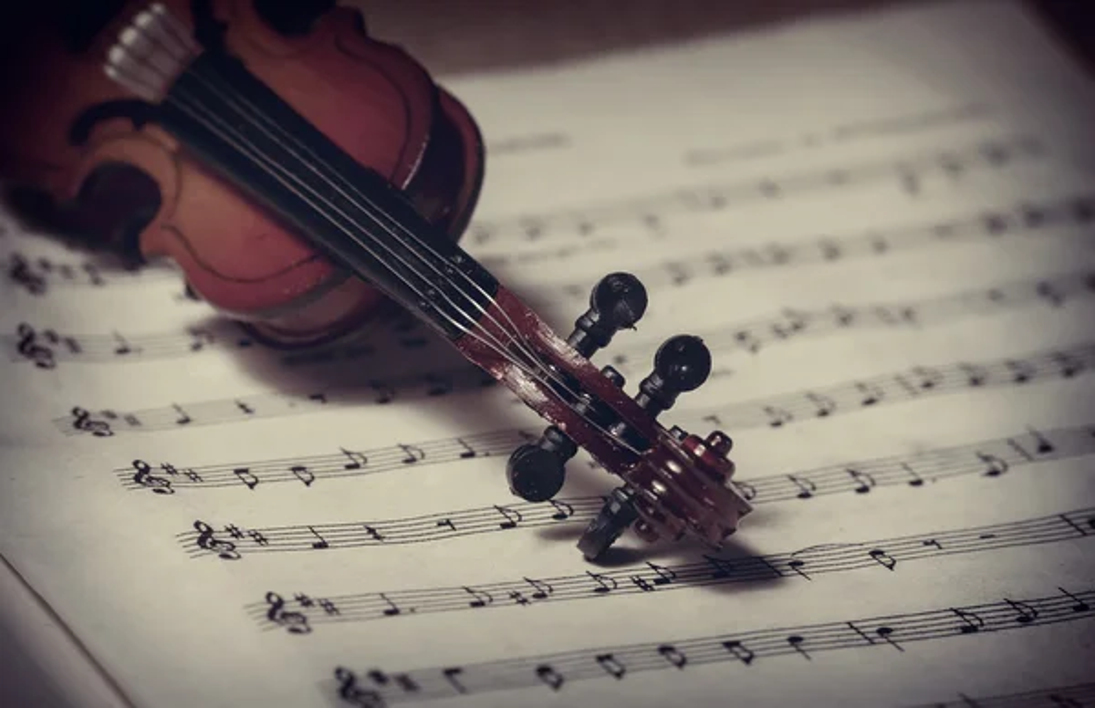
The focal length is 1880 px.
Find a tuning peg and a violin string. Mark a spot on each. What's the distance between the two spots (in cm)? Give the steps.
Tuning peg: at (546, 457), depth ≈ 26.2 cm
Violin string: at (458, 325), depth ≈ 27.1 cm
Gap across the image ≈ 2.2 cm
Depth gap = 27.1 - 26.2 = 0.9 cm
Straight-line distance = √(gap across the image² + depth gap²) = √(2.2² + 0.9²) = 2.4 cm
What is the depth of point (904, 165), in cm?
35.4
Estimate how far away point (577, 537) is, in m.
0.276
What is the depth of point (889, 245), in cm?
33.7
